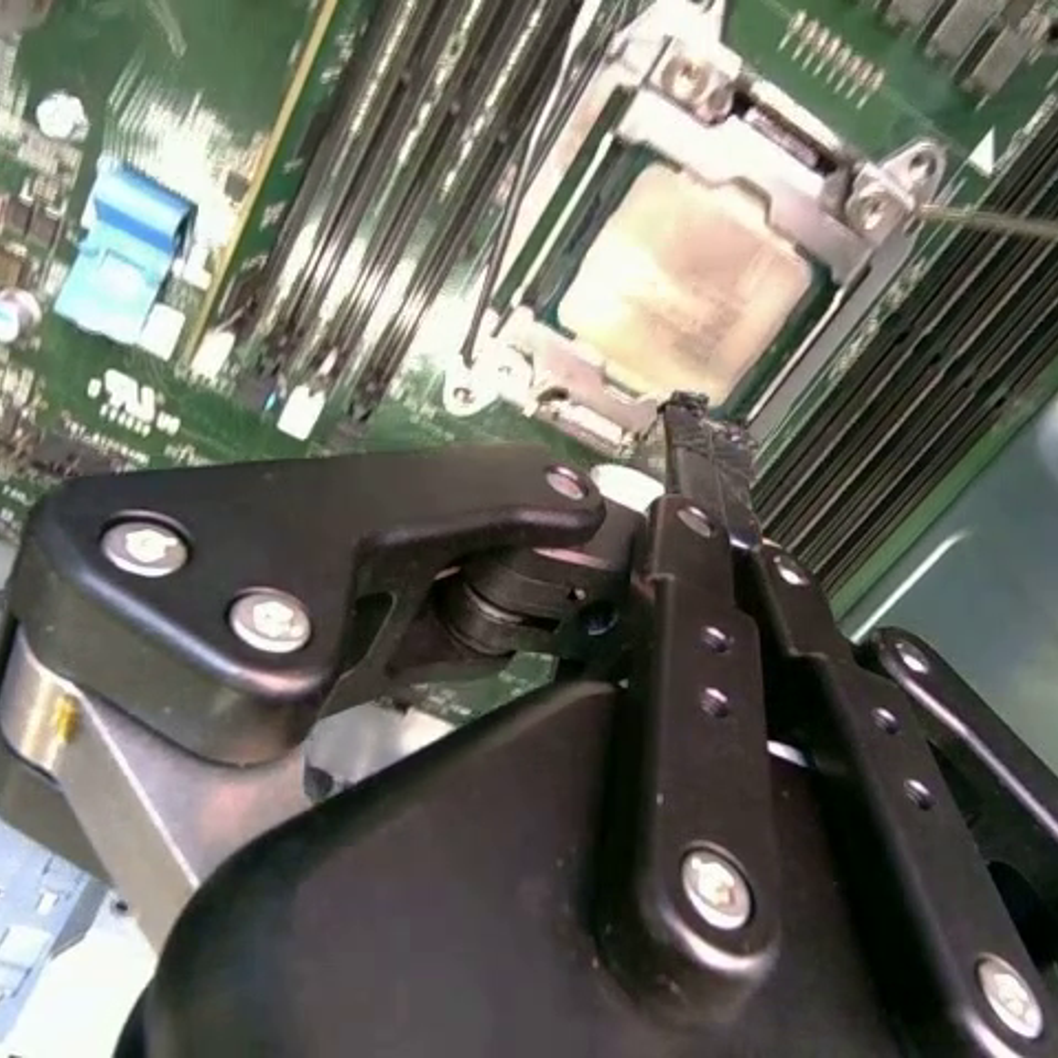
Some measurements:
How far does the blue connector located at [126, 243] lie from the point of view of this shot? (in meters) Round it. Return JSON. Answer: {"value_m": 0.18}
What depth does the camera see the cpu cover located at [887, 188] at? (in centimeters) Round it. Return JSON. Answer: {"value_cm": 18}
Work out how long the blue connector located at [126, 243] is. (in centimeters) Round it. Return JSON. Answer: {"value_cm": 3}
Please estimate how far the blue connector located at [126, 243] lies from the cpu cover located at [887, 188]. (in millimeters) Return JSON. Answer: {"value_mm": 155}
